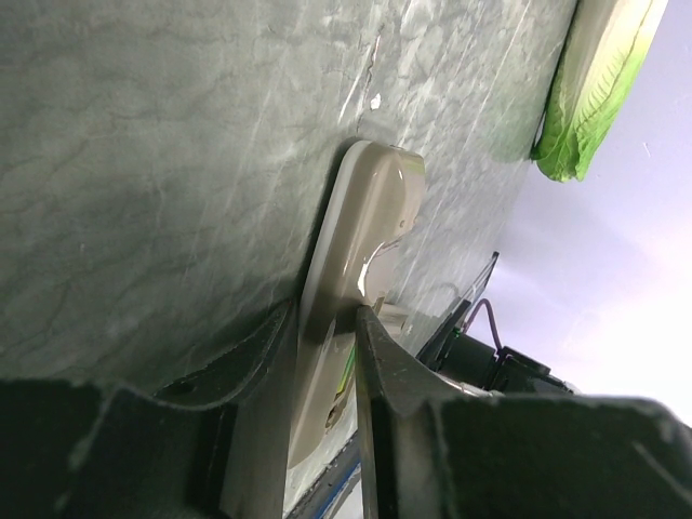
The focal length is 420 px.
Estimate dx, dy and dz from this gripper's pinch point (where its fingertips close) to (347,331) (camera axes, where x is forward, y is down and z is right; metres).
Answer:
(0.005, 0.007, 0.007)

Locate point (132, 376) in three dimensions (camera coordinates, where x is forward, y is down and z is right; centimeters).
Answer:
(9.8, 2.7, -5.0)

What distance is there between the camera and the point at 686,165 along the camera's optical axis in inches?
23.06

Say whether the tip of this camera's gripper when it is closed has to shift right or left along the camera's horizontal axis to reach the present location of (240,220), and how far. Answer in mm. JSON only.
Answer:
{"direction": "left", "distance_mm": 21}

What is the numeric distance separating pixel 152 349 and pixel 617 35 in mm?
491

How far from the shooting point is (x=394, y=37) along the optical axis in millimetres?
136

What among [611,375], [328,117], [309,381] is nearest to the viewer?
[328,117]

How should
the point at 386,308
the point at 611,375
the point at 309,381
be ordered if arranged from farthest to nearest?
the point at 611,375 > the point at 386,308 > the point at 309,381

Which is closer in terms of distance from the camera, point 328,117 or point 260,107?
point 260,107

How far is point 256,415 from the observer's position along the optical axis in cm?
7.9

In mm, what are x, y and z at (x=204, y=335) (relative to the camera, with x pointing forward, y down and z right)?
(116, 20, -38)

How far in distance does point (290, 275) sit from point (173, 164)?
0.215 feet

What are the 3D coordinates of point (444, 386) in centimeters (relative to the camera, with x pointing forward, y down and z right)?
(7.8, 2.3, 1.8)

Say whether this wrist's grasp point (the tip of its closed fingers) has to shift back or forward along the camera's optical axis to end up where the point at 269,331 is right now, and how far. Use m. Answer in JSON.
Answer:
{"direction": "back", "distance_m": 0.038}

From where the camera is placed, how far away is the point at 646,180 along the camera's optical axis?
61.4cm

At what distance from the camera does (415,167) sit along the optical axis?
146mm

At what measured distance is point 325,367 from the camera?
6.02 inches

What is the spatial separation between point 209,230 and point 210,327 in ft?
0.10

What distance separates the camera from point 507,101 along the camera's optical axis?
12.67 inches

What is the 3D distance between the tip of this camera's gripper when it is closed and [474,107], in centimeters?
17.1

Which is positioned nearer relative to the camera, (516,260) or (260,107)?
(260,107)

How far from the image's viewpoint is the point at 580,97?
1.526 ft

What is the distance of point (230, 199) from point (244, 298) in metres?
0.04

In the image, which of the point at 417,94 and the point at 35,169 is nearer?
the point at 35,169

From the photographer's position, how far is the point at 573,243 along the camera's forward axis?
69.4 cm

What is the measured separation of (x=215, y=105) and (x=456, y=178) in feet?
0.74
